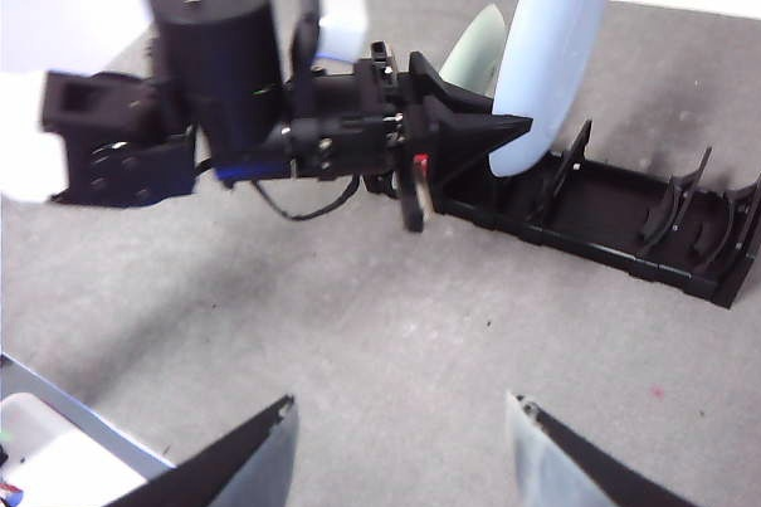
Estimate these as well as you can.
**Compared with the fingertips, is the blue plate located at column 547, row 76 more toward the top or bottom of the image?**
top

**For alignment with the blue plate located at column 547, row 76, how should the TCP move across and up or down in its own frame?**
right: 8.9 cm; up: 7.4 cm

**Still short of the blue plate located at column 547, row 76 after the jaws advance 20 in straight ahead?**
no

